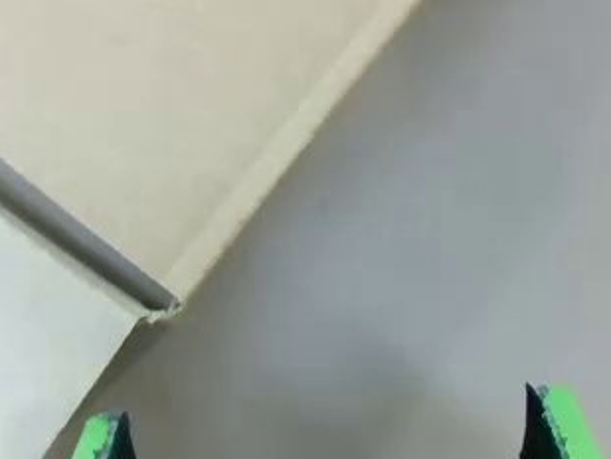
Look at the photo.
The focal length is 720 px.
* **point (145, 133) observed depth:** 5.5 inches.
* **depth to point (550, 115):** 10.4 inches.
* **more distant of point (329, 177) / point (117, 277):** Point (329, 177).
* **estimated 3D distance, point (550, 115) to point (145, 133):** 7.0 inches.
* **measured depth of point (208, 404):** 9.3 inches.
* **camera-to-point (50, 246) distance:** 5.3 inches.
* **point (155, 186) depth from viewpoint:** 5.5 inches.
